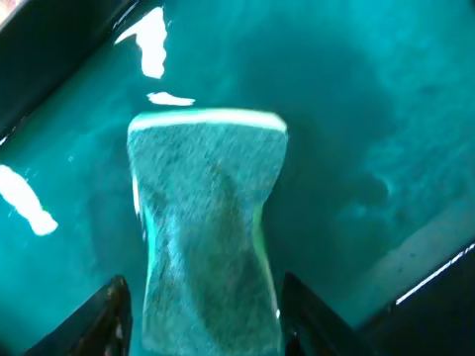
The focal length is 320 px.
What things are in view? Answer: A sponge-like block with pinched-in sides, a shiny surface under it, and dark gripper fingers at the bottom edge.
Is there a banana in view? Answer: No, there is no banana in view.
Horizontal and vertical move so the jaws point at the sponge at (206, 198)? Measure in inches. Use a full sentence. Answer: Lining up the fingers on the sponge at (206, 198) means moving them 0.0 inches right and 0.6 inches up.
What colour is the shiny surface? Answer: Dark teal green.
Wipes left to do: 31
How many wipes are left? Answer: There are 31 wipes left to do.
